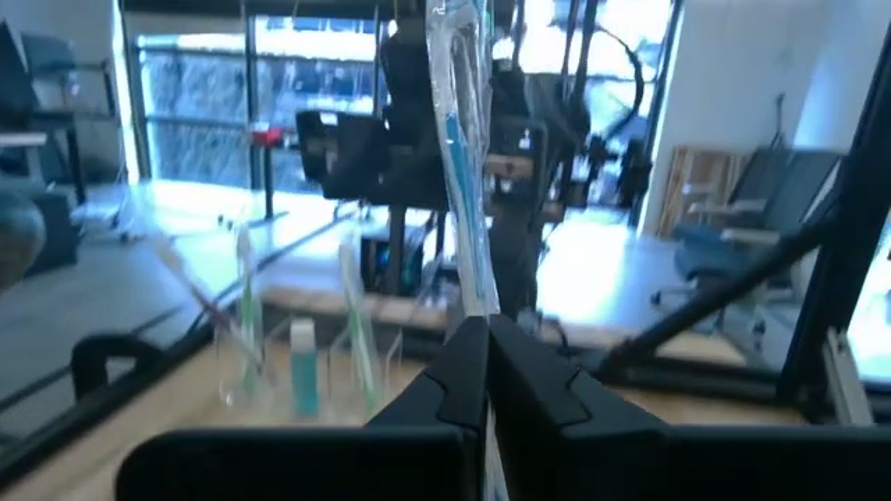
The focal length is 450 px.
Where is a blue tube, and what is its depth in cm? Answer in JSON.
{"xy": [302, 369], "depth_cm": 44.5}
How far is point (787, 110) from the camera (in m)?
3.69
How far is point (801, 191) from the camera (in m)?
2.04
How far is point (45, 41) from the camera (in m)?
3.23
